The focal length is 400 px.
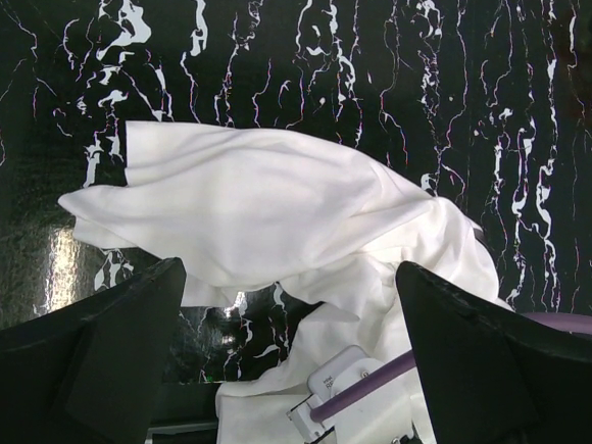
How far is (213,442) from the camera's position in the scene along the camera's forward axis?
33.0cm

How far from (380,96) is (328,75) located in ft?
0.194

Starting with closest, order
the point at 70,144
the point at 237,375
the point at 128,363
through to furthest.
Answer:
the point at 128,363 < the point at 70,144 < the point at 237,375

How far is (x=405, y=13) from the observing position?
16.29 inches

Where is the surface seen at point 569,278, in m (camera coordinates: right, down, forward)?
(0.337, 0.069, 0.487)

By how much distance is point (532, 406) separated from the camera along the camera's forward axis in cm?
6.7

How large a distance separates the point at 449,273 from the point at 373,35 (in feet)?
0.810

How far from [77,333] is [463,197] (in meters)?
0.423

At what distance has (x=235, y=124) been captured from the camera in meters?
0.347

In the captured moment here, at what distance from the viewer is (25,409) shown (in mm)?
64

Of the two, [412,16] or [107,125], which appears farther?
[412,16]

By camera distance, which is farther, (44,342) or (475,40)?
(475,40)

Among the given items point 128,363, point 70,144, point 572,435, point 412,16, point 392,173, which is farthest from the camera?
point 412,16

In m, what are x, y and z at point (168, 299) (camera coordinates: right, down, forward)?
(-0.042, 0.026, 0.132)

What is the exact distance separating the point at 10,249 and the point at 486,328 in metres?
0.318

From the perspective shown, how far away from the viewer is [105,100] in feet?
1.017

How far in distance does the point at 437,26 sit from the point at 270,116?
8.80 inches

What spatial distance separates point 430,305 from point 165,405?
282mm

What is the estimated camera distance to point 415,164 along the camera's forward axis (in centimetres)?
41.1

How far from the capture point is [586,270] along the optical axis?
49.9 centimetres

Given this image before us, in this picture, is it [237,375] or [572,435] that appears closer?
[572,435]

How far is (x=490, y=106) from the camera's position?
0.450m

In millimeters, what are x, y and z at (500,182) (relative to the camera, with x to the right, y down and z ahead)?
(234, -46, 452)
